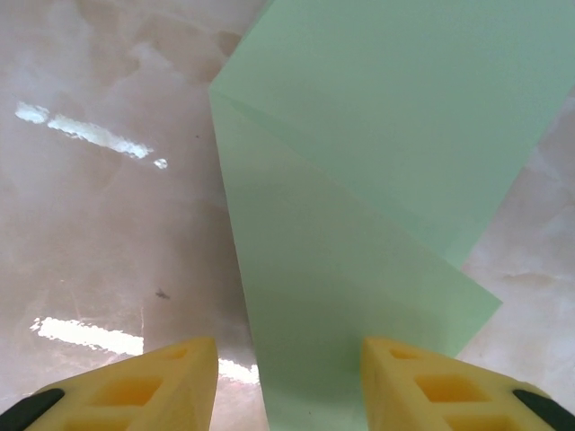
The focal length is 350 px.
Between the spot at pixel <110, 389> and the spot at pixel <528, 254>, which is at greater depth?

The spot at pixel <528, 254>.

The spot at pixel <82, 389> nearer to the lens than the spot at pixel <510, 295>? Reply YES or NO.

YES.

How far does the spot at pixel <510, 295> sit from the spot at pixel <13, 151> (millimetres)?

165 millimetres.

